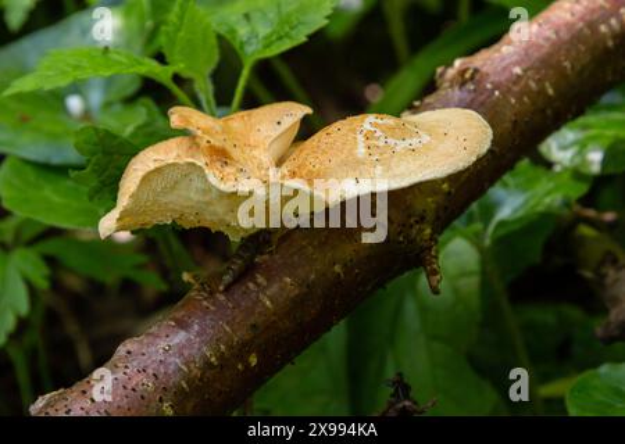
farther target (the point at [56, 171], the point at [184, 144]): the point at [56, 171]
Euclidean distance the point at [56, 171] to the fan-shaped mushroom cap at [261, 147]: 10 cm
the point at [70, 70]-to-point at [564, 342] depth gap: 11 cm
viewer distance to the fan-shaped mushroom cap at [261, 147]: 30 cm
